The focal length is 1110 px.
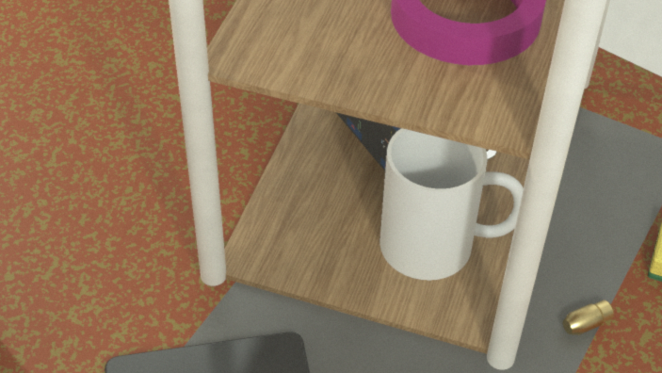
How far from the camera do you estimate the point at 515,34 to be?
752mm

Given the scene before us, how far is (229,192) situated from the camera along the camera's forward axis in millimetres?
987

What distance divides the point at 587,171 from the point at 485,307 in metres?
0.188

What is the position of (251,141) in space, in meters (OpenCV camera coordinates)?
(-0.073, -0.041, 1.029)

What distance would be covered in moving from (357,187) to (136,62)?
0.274 m

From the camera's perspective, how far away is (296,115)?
3.427 feet

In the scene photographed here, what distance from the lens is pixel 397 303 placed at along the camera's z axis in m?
0.902

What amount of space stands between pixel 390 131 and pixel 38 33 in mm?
403

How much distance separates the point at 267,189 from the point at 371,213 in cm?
9.4

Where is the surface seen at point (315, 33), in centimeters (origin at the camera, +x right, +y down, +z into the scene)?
(-1.1, -10.7, 78.2)

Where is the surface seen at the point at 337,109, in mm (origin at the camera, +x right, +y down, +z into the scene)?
(4, -51, 736)

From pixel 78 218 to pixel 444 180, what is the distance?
0.318 metres

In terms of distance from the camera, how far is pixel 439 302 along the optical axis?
0.903m

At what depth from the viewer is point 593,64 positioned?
1.066 meters

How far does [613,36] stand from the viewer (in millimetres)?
2195

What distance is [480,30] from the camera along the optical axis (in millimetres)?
750

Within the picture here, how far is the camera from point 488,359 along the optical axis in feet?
2.861
